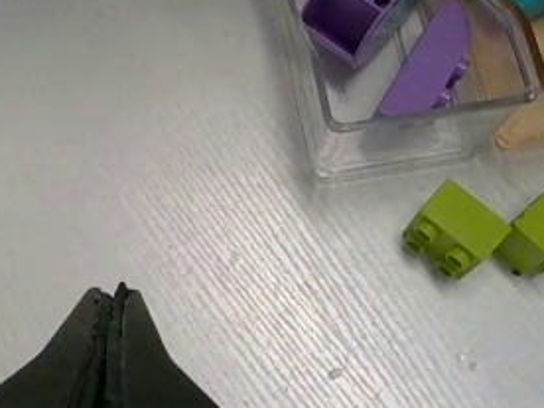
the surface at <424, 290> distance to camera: 13.5 in
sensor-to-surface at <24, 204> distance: 13.6 in
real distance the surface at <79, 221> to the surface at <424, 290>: 6.1 in
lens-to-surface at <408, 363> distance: 13.1 in
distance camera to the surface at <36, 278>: 13.1 in
